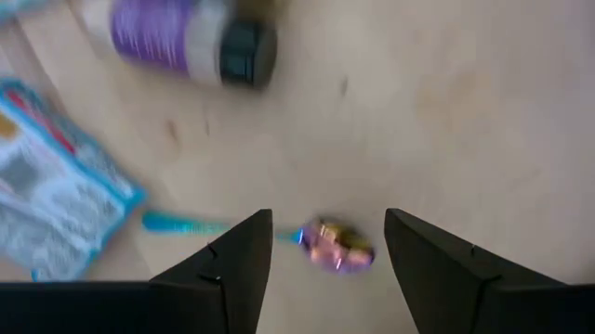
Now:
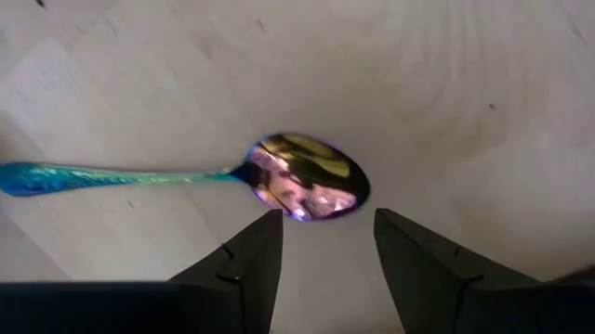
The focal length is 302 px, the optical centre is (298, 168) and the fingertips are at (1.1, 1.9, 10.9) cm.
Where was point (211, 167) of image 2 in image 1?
[281, 230]
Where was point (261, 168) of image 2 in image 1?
[312, 236]
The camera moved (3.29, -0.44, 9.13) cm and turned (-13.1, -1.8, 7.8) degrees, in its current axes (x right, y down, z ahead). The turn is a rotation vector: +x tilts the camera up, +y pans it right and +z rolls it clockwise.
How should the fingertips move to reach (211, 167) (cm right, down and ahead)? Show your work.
Match in image 1: (281, 230)
Lens distortion: small
Without the rotation = (281, 230) rotated by (13.1, 1.8, -7.8) degrees = (295, 161)
Shift in x = 295 - 211 = 84 px
Pixels from centre = 295 - 298 = -3 px
Depth = (focal length · move right - pixels from centre · move ahead) / shift = (302 · 3.29 - (-3) · 9.13) / 84 = (993.58 - (-27.39)) / 84 = 1020.97 / 84 = 12.2 cm
Right of the camera = (x - centre x) · depth / focal length = (211 - 298) · 12.2 / 302 = -3.5 cm
Down from the camera = (y - centre y) · depth / focal length = (167 - 168) · 12.2 / 302 = 0.0 cm
Offset = (right, down, depth) - fingertips = (-3.5, 0.0, 12.2) - (1.1, 1.9, 10.9) = (-4.6, -1.9, 1.3) cm
Between the fingers? no
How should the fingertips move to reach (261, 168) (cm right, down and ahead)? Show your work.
Match in image 1: (312, 236)
Lens distortion: small
Without the rotation = (312, 236) rotated by (13.1, 1.8, -7.8) degrees = (325, 163)
Shift in x = 325 - 261 = 64 px
Pixels from centre = 325 - 298 = 27 px
Depth = (focal length · move right - pixels from centre · move ahead) / shift = (302 · 3.29 - 27 · 9.13) / 64 = (993.58 - 246.51) / 64 = 747.07 / 64 = 11.7 cm
Right of the camera = (x - centre x) · depth / focal length = (261 - 298) · 11.7 / 302 = -1.4 cm
Down from the camera = (y - centre y) · depth / focal length = (168 - 168) · 11.7 / 302 = 0.0 cm
Offset = (right, down, depth) - fingertips = (-1.4, 0.0, 11.7) - (1.1, 1.9, 10.9) = (-2.5, -1.9, 0.8) cm
Between the fingers? maybe
